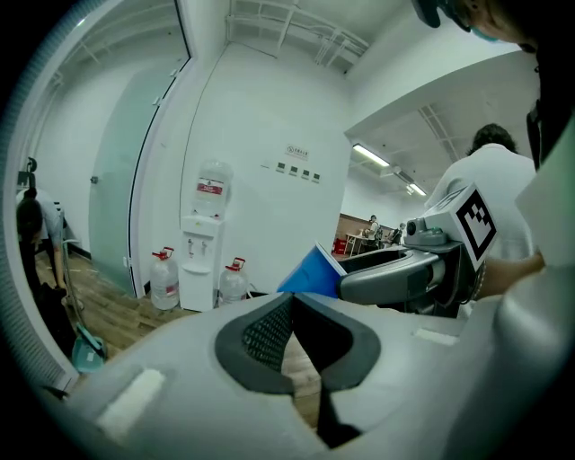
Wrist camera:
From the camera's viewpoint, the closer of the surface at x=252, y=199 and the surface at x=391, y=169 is the surface at x=252, y=199.
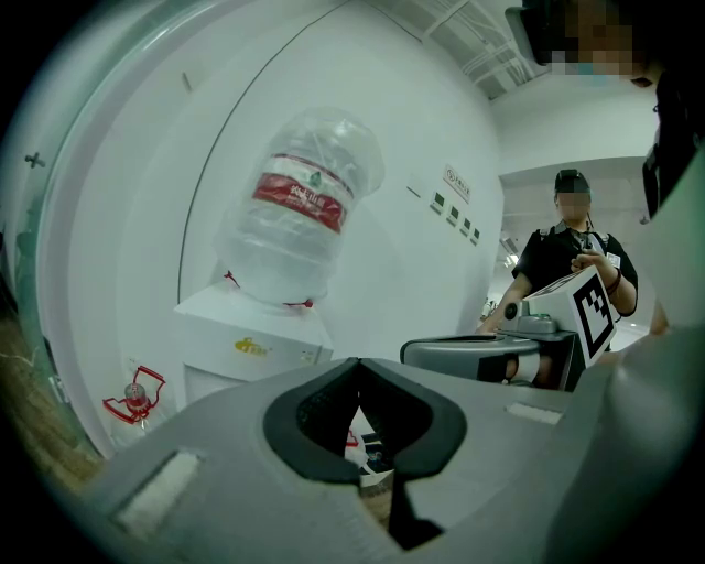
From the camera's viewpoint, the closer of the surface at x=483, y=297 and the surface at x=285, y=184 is the surface at x=285, y=184.
